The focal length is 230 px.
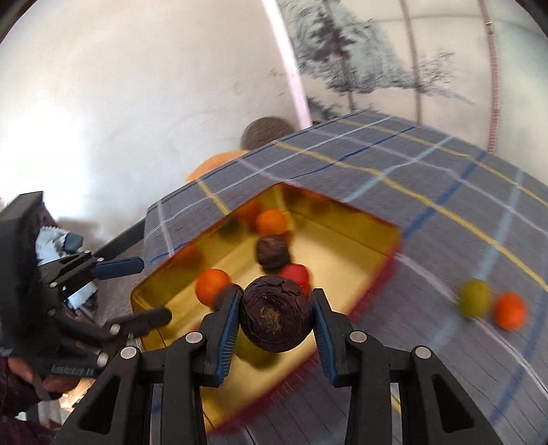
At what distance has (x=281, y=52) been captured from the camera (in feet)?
4.630

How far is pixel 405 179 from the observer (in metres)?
0.307

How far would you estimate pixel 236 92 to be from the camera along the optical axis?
4.770 ft

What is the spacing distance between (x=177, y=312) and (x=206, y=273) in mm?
69

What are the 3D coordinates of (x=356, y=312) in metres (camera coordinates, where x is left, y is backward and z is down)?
(-0.065, -0.159, 0.071)

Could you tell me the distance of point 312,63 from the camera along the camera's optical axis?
4.229 ft

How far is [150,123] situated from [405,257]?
1.632 metres

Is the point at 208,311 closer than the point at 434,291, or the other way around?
the point at 434,291

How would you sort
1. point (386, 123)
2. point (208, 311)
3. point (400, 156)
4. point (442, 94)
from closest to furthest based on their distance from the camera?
point (208, 311) → point (400, 156) → point (386, 123) → point (442, 94)

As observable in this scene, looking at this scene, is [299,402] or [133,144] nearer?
[299,402]

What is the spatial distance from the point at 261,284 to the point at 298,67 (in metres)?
1.833

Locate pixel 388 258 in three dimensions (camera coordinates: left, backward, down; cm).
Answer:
(-9.1, -16.1, 2.8)

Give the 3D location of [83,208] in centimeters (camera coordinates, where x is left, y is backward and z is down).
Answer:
(146.5, -126.0, -13.8)

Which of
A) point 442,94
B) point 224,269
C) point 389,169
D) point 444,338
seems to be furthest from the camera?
point 442,94

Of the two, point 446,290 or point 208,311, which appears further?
point 208,311

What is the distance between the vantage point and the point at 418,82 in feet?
2.490

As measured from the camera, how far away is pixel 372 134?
1.546 ft

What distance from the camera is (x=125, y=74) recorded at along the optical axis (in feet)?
3.280

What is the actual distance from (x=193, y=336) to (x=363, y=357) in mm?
60

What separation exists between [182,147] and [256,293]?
5.374ft

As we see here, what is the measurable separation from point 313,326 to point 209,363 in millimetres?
53

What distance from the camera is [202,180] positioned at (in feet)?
1.628

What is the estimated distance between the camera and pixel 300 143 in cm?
51.2
